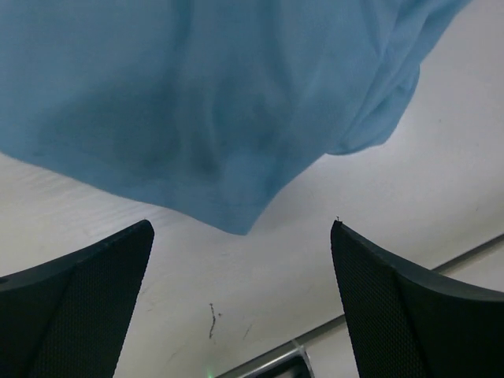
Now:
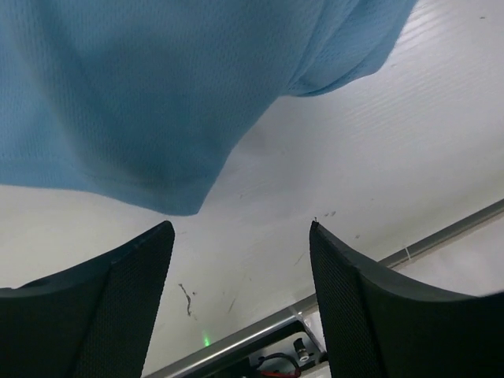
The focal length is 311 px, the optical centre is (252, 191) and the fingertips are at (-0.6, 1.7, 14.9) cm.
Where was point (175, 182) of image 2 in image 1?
[232, 206]
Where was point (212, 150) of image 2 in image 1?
[266, 186]
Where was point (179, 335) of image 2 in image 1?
[196, 359]
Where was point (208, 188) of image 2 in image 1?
[257, 215]
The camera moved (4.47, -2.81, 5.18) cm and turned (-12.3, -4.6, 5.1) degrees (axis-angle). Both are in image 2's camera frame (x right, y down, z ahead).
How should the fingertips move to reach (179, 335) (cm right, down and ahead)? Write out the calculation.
Same point in image 1: (196, 359)
Lens distortion: small
With the camera's turn undone = (196, 359) rotated by (12.3, 4.6, -5.1) degrees = (236, 282)
Disparity in x = 236 - 179 = 57 px
Pixels from centre = 236 - 252 = -16 px
Depth = (focal length * move right - pixels from centre * move ahead) / disparity = (311 * 4.47 - (-16) * 5.18) / 57 = (1390.17 - (-82.88)) / 57 = 1473.05 / 57 = 25.8 cm
Right of the camera = (x - centre x) * depth / focal length = (179 - 252) * 25.8 / 311 = -6.1 cm
Down from the camera = (y - centre y) * depth / focal length = (335 - 191) * 25.8 / 311 = 11.9 cm
From the fingertips = (right, down, depth) - fingertips = (-6.1, 11.9, 25.8) - (-0.6, 1.7, 14.9) = (-5.5, 10.2, 10.9) cm
If I closed now, would that point be between the fingertips? no
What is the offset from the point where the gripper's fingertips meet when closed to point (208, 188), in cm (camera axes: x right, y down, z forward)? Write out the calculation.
Same point in image 1: (257, 215)
Lens distortion: small
With the camera's turn undone = (257, 215) rotated by (12.3, 4.6, -5.1) degrees = (281, 146)
Disparity in x = 281 - 208 = 73 px
Pixels from centre = 281 - 252 = 29 px
Depth = (focal length * move right - pixels from centre * move ahead) / disparity = (311 * 4.47 - 29 * 5.18) / 73 = (1390.17 - 150.22) / 73 = 1239.95 / 73 = 17.0 cm
Right of the camera = (x - centre x) * depth / focal length = (208 - 252) * 17.0 / 311 = -2.4 cm
Down from the camera = (y - centre y) * depth / focal length = (188 - 191) * 17.0 / 311 = -0.2 cm
From the fingertips = (right, down, depth) - fingertips = (-2.4, -0.2, 17.0) - (-0.6, 1.7, 14.9) = (-1.8, -1.9, 2.1) cm
If I closed now, would that point be between the fingertips? no
